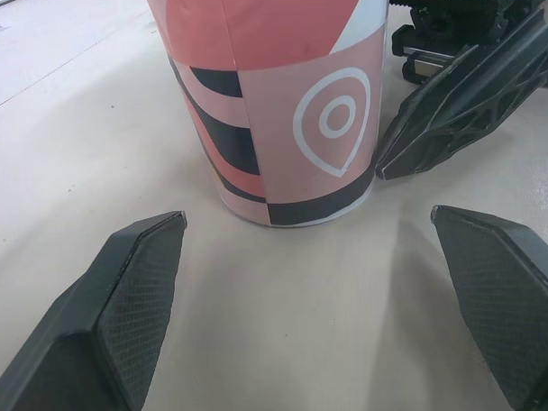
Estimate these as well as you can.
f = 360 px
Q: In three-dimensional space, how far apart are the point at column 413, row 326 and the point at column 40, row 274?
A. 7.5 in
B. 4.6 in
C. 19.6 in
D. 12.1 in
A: B.
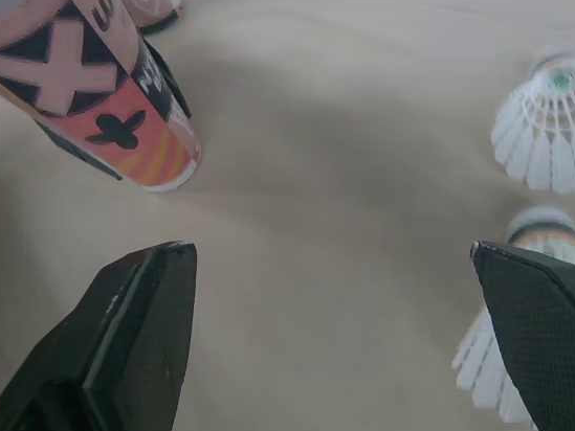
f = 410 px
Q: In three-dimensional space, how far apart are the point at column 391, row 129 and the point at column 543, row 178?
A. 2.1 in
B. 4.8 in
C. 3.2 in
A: C.
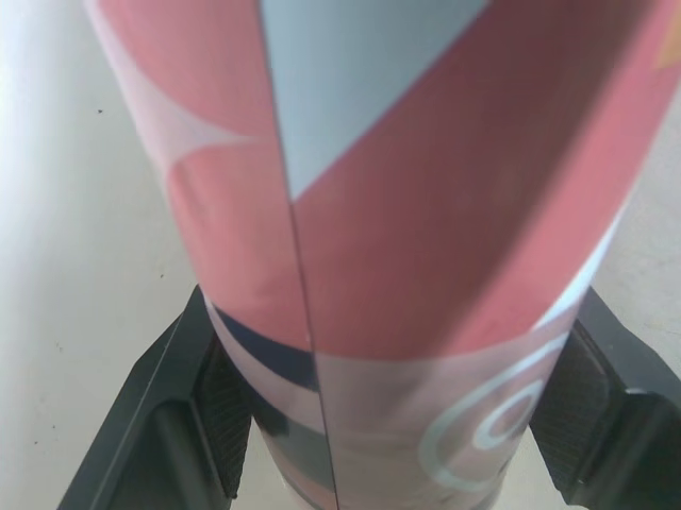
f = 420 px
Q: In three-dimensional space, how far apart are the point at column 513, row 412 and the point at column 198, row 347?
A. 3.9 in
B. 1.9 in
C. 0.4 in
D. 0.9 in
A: B.
